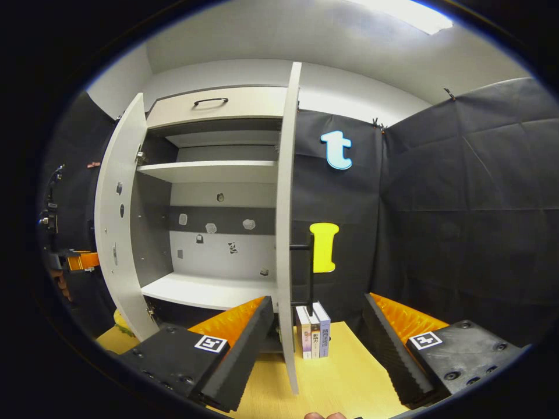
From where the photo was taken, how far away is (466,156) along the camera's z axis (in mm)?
435

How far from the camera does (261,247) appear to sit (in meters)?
0.72

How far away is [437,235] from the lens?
0.57 meters

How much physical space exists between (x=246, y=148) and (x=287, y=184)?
58.8cm

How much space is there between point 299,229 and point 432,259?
66.2 centimetres

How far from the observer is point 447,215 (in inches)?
20.93

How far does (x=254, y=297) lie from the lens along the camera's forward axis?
50.0 cm

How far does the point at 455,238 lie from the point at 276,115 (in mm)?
805

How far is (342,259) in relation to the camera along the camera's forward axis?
3.101 feet

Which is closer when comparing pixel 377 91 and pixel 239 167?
pixel 239 167

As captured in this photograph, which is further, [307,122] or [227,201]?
[307,122]

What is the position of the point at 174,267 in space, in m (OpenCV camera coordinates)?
(-0.459, 0.269, 0.673)

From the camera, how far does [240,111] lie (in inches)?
18.11

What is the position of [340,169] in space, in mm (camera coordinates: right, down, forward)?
(329, -255, 964)

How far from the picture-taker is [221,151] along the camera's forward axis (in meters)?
0.71

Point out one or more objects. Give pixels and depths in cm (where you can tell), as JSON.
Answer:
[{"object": "white shoe cabinet", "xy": [215, 174], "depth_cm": 56.5}, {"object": "light wooden tabletop", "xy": [343, 378]}]

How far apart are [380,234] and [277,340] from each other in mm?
828

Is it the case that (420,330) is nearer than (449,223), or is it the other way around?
(420,330)
